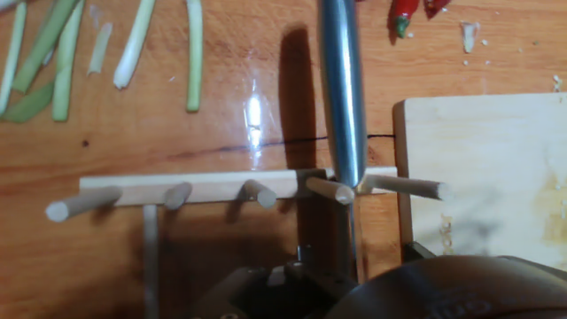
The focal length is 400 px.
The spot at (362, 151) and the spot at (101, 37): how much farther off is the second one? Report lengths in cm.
Around 6.6 cm
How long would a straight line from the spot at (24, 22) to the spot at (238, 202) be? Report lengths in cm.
Around 18.5 cm
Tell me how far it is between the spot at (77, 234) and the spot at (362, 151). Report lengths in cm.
Around 19.5 cm
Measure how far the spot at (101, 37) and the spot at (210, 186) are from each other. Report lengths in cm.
Around 12.4 cm
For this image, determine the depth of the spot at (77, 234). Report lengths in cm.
Around 26.6 cm
